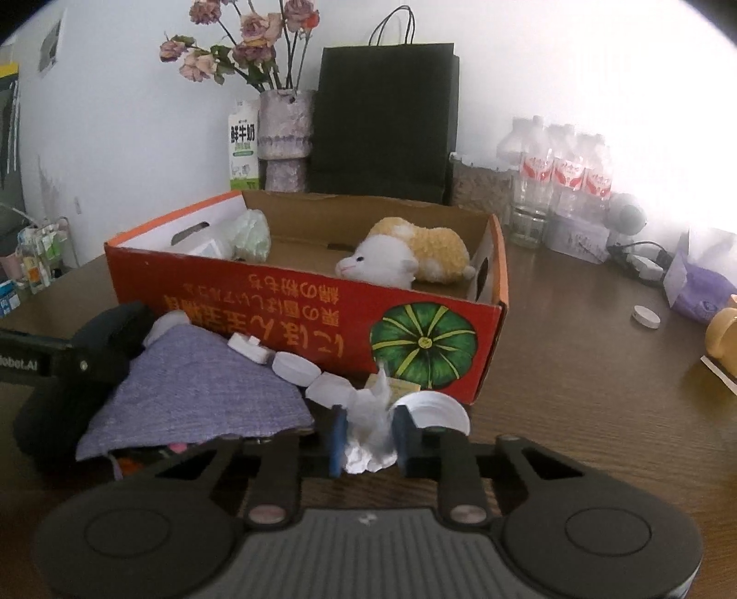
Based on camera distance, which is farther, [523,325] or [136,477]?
[523,325]

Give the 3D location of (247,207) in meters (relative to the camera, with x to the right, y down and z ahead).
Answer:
(-0.169, -0.172, 0.431)

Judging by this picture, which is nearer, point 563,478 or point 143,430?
point 563,478

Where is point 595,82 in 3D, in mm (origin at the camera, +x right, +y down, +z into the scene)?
(433, -479, 414)

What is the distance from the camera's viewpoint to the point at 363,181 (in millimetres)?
584

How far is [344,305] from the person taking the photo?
190 mm

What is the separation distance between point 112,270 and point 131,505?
289 millimetres

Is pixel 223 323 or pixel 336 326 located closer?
pixel 336 326

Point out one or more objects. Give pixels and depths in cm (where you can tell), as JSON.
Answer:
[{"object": "milk carton", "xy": [243, 147], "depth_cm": 63.9}, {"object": "white cap", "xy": [645, 317], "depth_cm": 31.1}, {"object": "purple cloth", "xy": [202, 391], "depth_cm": 16.3}, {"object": "purple pack", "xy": [704, 290]}, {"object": "crumpled white tissue", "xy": [371, 428], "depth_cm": 13.1}, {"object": "black paper bag", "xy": [384, 125], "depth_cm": 51.8}]

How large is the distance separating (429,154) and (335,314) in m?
0.447

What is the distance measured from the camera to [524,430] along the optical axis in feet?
0.626

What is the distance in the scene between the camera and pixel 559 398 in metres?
0.214

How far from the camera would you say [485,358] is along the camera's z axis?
0.182 meters

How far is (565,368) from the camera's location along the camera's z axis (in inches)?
9.56

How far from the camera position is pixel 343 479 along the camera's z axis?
160 millimetres

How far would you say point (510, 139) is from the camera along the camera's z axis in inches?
21.49

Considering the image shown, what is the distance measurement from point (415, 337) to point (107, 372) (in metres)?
0.176

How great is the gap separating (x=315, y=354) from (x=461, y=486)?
0.163 m
